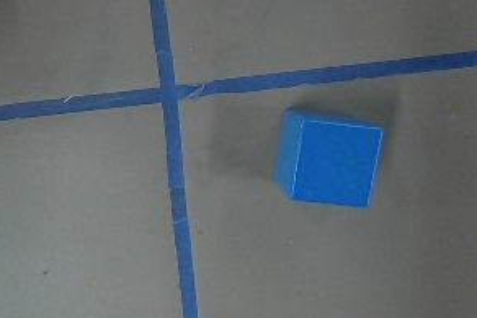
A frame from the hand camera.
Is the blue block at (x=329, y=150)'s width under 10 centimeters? Yes.
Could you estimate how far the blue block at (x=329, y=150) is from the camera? 45.0 centimeters.
